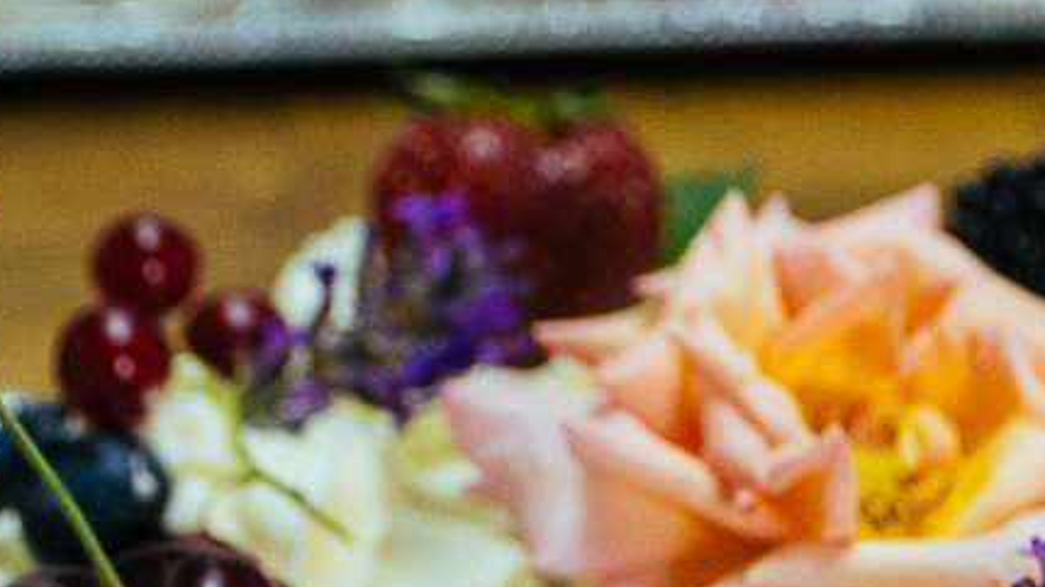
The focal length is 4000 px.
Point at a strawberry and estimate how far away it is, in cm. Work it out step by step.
Pixel: (537, 198)
Edges: (395, 140), (656, 249)
Size in pixels = sqrt((656 - 395)^2 + (249 - 140)^2) = 283 px
Real size: about 2.5 cm
Depth = focal length * real size / size in pixels = 4000 * 2.5 / 283 = 35.3 cm
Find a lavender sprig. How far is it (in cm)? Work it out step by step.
Pixel: (395, 322)
Edges: (247, 415), (490, 261)
Size in pixels = sqrt((490 - 247)^2 + (415 - 261)^2) = 288 px
Real size: about 2.3 cm
Depth = focal length * real size / size in pixels = 4000 * 2.3 / 288 = 31.9 cm
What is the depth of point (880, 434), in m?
0.305
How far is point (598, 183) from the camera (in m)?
0.354
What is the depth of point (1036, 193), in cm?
34.3
